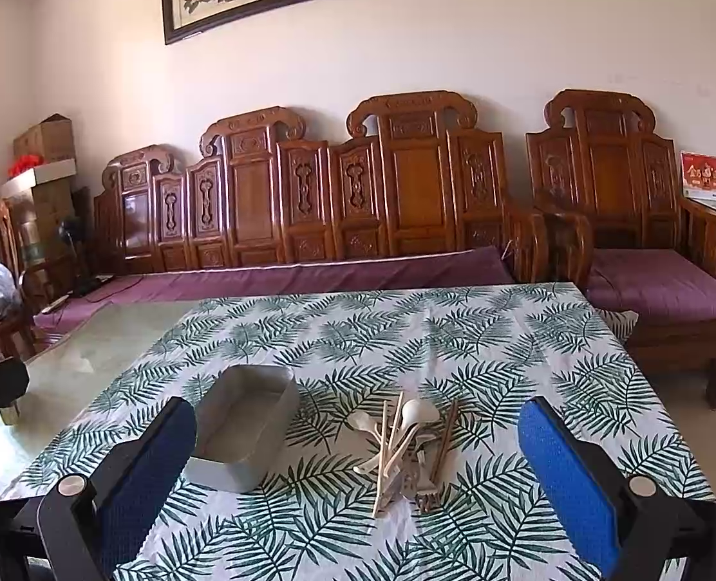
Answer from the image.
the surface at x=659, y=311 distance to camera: 84.7 cm
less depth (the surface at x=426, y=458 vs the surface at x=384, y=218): the surface at x=426, y=458
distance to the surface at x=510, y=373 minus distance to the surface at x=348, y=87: -90.7 cm
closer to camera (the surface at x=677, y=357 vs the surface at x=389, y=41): the surface at x=677, y=357
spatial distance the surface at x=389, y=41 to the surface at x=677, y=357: 153.3 cm
